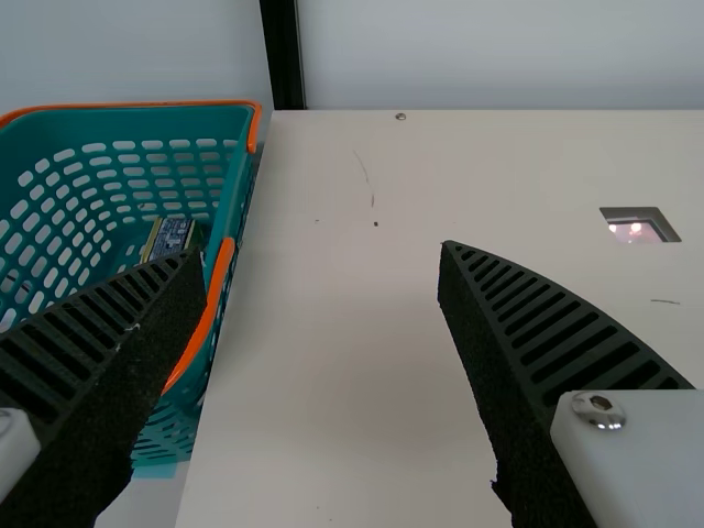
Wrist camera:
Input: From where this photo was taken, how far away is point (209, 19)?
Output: about 20.9 inches
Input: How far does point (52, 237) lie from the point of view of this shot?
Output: about 18.9 inches
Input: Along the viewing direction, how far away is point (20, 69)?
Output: about 22.9 inches
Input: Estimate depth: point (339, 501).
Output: about 10.2 inches
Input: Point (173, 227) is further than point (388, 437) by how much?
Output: about 10.5 inches
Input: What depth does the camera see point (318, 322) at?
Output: about 13.5 inches
